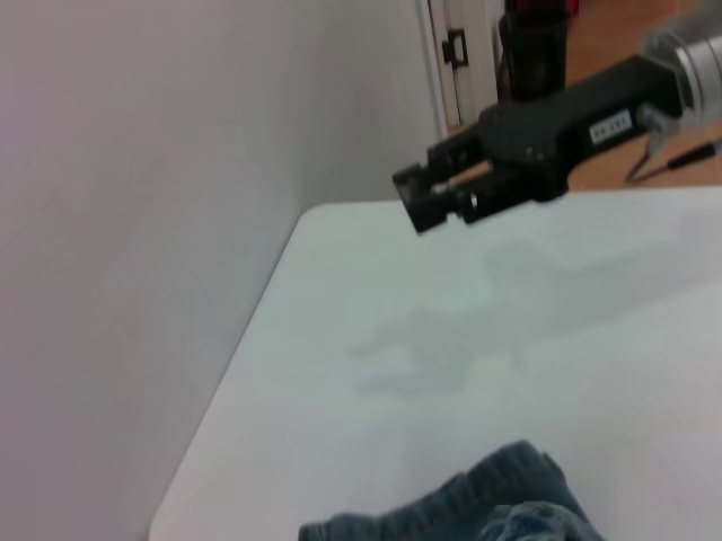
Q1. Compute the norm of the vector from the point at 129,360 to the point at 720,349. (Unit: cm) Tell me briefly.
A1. Straight-line distance, the point at 129,360 to the point at 720,349: 41 cm.

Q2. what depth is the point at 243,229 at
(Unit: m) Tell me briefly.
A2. From the viewpoint of this photo, the point at 243,229 is 0.61 m away.

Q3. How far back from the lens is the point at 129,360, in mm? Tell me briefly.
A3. From the viewpoint of this photo, the point at 129,360 is 461 mm away.

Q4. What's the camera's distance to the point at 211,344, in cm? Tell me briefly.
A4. The point at 211,344 sits 56 cm from the camera.

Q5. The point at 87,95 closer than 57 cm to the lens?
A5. Yes.

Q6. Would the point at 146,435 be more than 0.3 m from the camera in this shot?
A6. Yes.

